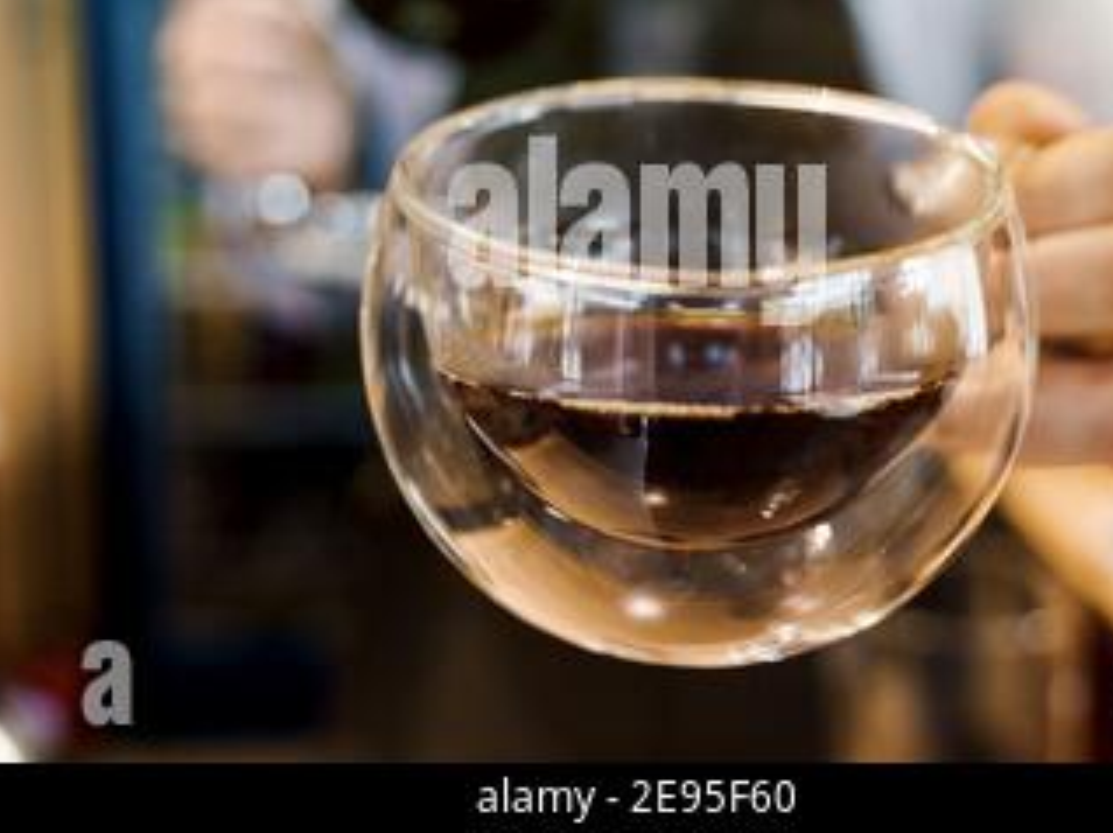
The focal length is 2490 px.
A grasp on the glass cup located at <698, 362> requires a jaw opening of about 9.1 cm.
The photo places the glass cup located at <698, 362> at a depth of 32.1 cm.
